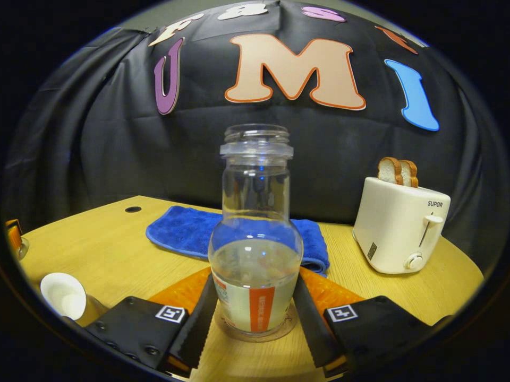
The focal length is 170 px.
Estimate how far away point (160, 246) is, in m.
0.266
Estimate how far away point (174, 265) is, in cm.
22.2
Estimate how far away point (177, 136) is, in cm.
45.2
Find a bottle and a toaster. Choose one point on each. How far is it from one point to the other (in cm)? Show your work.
Bottle: at (255, 251), depth ≈ 8.3 cm
Toaster: at (402, 210), depth ≈ 17.0 cm
Gap in the image plane ≈ 20.1 cm
Depth gap = 17.0 - 8.3 = 8.7 cm
Straight-line distance = √(gap in the image plane² + depth gap²) = √(20.1² + 8.7²) = 21.9 cm
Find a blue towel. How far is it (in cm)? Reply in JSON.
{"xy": [180, 231], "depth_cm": 29.0}
